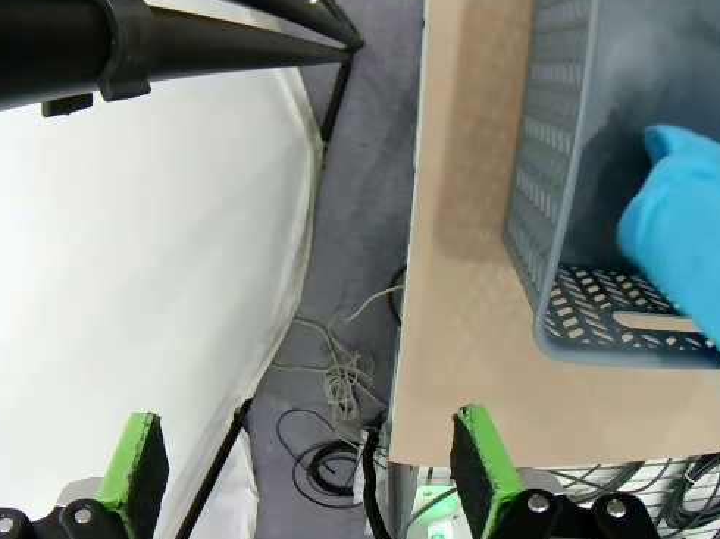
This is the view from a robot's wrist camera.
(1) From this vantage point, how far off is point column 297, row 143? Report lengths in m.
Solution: Around 1.06 m
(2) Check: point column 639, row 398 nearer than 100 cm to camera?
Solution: Yes
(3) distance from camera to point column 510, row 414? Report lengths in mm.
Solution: Around 431 mm
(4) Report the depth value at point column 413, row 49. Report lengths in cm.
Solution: Around 114 cm
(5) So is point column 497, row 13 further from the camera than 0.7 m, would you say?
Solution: No
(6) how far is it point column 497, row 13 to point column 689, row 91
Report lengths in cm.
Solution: Around 16 cm
